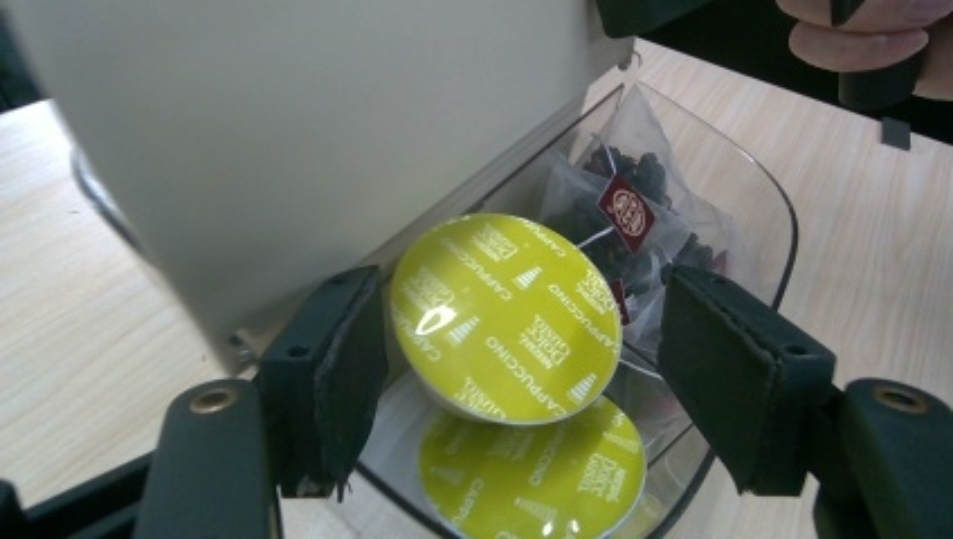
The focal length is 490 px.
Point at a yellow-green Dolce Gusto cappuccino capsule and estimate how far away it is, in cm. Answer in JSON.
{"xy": [504, 313], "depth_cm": 9.3}
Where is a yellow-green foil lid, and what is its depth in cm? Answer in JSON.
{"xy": [520, 481], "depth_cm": 10.7}
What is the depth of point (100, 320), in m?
0.23
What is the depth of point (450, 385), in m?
0.08
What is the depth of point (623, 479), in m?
0.11
